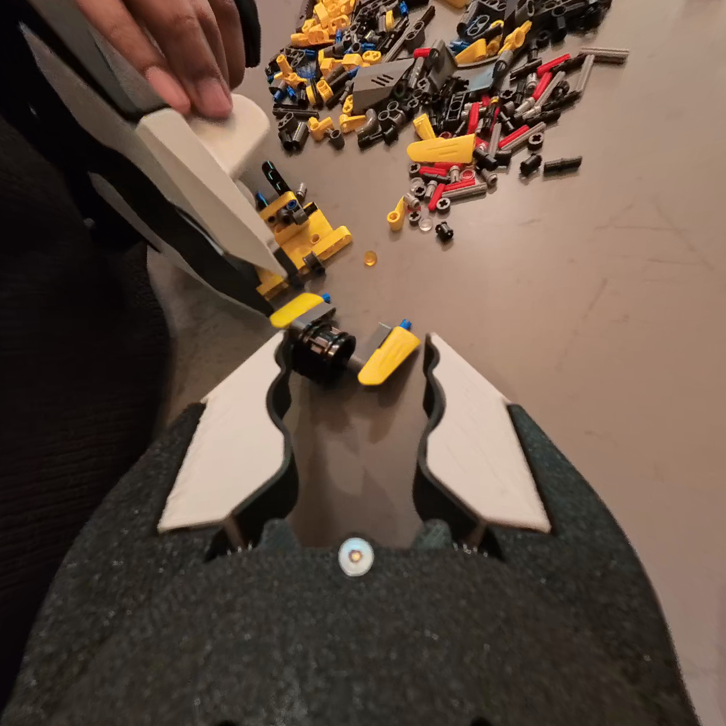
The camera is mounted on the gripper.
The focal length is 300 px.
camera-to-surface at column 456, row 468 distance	7.2 cm.
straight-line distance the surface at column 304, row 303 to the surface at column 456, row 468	12.7 cm.
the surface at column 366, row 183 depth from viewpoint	19.7 cm.
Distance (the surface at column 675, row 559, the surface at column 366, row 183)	23.2 cm.
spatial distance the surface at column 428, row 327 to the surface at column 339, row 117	17.8 cm.
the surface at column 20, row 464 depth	13.9 cm.
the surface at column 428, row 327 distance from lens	15.9 cm.
